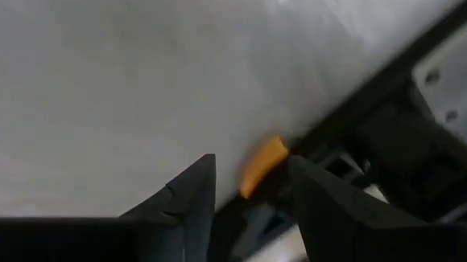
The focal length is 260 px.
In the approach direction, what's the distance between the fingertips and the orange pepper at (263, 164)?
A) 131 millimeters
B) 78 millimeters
B
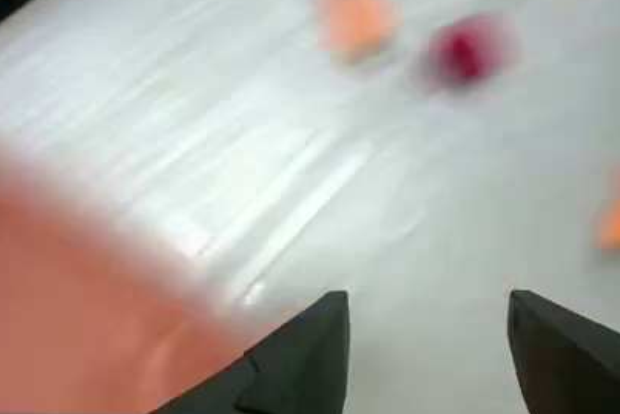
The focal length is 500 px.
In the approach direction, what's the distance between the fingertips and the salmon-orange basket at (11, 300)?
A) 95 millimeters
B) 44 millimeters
A
